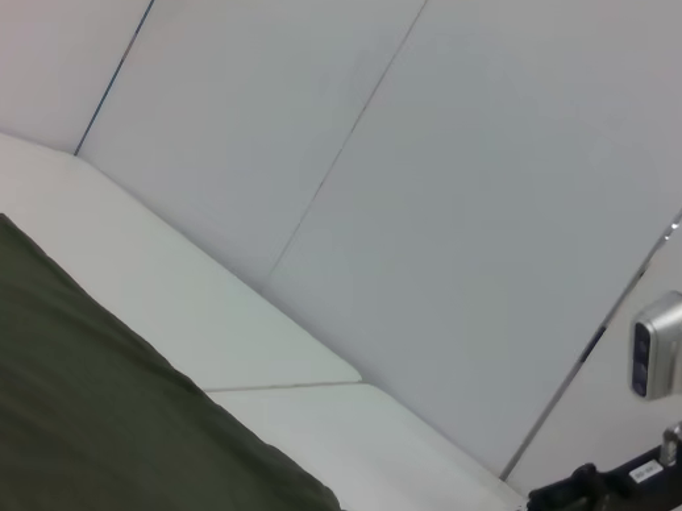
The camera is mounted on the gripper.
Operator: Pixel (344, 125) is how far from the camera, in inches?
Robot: 40.4 in
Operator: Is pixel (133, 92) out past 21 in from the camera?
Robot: Yes
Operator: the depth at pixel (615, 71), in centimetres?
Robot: 88.0 cm
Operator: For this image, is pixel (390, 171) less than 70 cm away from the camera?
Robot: No
